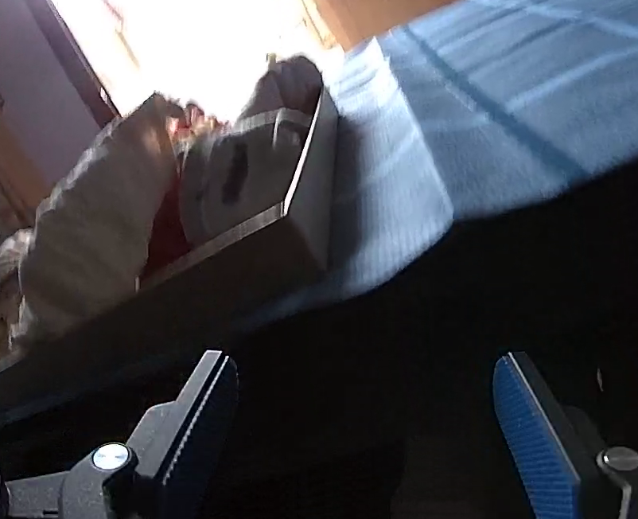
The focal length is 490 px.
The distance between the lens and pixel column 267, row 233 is 185 millimetres.
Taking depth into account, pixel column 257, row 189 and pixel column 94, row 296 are 106 millimetres apart.
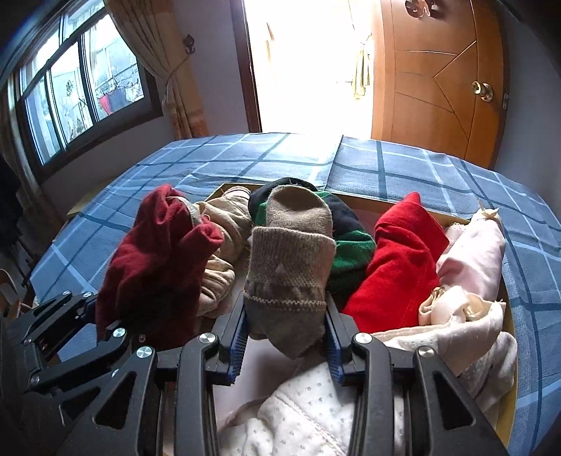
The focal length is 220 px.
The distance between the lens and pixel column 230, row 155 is 372 millimetres.
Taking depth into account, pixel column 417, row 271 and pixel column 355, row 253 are 42 millimetres apart.
